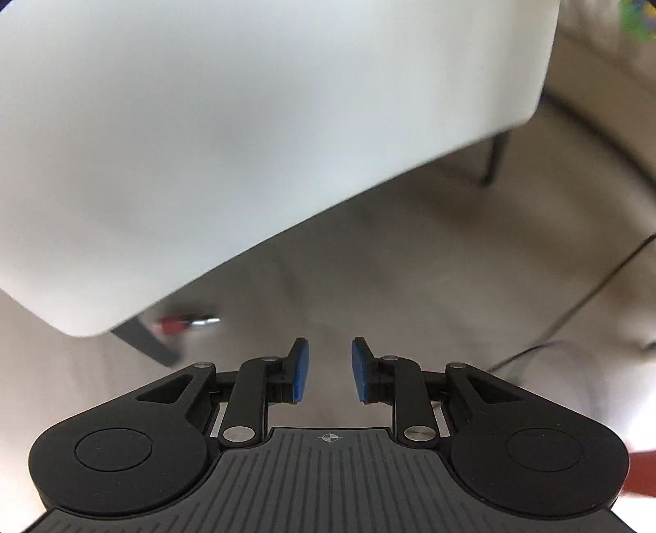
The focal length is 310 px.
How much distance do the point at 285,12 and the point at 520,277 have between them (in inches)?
22.47

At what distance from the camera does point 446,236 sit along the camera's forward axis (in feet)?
1.867

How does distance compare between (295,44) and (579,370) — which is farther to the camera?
(579,370)

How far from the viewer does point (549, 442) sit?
47mm

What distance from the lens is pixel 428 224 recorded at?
23.17 inches

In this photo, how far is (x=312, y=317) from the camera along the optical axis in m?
0.517

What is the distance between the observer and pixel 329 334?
0.497 metres

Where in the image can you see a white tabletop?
(205, 144)

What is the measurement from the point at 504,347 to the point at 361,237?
0.336m

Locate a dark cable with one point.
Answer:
[582, 304]

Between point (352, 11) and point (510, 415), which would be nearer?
point (510, 415)

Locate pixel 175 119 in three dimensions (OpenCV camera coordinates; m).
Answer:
(-0.077, -0.076, 0.127)

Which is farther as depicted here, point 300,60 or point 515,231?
point 515,231

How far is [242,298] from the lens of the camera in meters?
0.548

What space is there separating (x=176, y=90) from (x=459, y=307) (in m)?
0.506

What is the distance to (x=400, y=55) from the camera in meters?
0.159

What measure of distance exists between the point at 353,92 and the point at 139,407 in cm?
19.1

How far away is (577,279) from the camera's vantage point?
0.480 metres

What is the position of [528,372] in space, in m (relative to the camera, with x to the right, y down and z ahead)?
(0.336, 0.171, 0.417)
